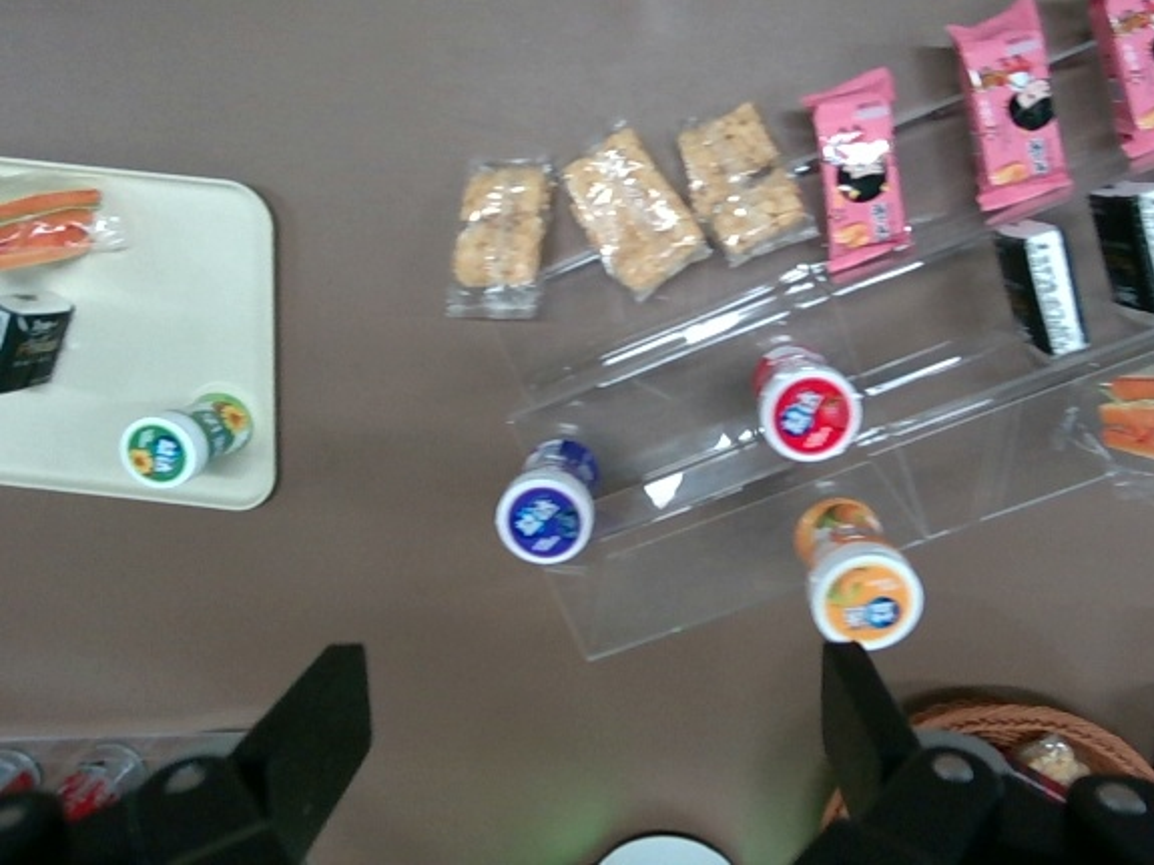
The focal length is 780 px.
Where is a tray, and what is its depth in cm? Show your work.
Location: (175, 322)
Edges: (138, 173), (138, 498)
Size in pixels = 498 - 173 = 325 px
Physical size: about 26.9 cm
Distance from the camera = focal length * physical size / size in pixels = 780 * 26.9 / 325 = 64.6 cm
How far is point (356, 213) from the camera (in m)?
0.59
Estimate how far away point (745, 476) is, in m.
0.61
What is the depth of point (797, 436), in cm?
44.3
